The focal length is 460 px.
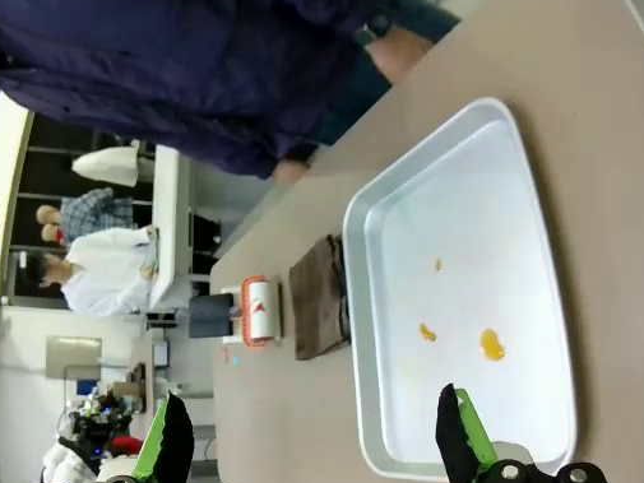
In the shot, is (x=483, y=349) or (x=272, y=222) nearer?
(x=483, y=349)

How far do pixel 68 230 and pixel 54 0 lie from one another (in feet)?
12.668

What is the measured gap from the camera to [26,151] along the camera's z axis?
566.6 centimetres

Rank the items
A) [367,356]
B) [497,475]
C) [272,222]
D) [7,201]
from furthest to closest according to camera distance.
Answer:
[7,201] → [272,222] → [367,356] → [497,475]

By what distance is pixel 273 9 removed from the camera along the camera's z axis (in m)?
0.626

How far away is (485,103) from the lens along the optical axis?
16.54 inches

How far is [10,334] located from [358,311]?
5869mm

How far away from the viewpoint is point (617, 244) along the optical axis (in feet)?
1.018

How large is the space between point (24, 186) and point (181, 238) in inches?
196.27

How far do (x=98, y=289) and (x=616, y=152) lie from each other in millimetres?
2336

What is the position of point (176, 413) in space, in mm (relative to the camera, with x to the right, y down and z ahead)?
(-43, 51, 126)

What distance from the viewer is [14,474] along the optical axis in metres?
4.192

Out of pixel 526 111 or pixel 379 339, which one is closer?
pixel 526 111

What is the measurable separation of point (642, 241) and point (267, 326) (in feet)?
2.101

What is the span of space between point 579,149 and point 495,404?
24.3cm

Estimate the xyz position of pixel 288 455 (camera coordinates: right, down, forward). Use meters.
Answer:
(-0.056, 0.384, 0.772)

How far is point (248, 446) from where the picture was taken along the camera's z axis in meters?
0.952

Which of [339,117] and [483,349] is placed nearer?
[483,349]

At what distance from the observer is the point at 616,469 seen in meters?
0.274

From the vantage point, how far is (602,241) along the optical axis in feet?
1.060

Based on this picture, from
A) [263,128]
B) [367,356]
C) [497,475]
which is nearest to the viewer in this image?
[497,475]

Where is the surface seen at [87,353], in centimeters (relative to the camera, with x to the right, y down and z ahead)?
(-296.0, 140.4, 523.6)

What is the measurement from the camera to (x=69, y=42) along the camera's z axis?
559mm
